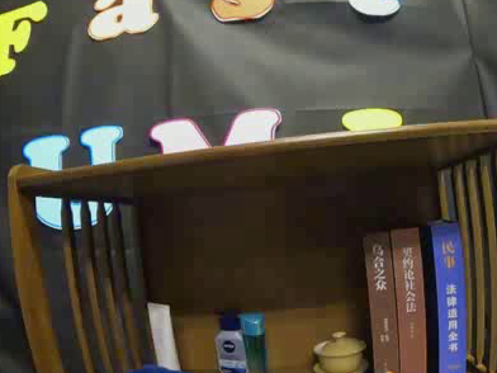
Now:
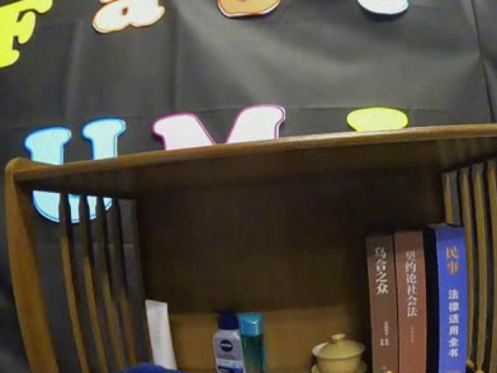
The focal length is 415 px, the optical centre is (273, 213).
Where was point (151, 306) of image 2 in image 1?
[153, 309]
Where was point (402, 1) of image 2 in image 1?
[394, 3]
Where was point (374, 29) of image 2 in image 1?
[367, 31]
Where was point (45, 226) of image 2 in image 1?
[47, 232]
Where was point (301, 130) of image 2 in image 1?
[296, 131]
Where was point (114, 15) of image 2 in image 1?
[109, 23]
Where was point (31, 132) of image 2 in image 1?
[29, 140]
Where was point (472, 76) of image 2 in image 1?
[464, 75]
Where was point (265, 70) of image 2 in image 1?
[260, 74]
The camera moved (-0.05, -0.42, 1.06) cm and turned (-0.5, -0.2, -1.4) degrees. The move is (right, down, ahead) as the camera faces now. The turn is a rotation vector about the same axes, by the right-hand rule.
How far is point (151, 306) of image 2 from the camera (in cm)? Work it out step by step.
Same point in image 1: (153, 309)
Lens distortion: too large to triangulate
Depth by eye ≈ 63.8 cm
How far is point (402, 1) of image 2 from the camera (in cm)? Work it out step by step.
Same point in image 1: (394, 3)
Lens distortion: too large to triangulate
Depth by eye ≈ 120.6 cm
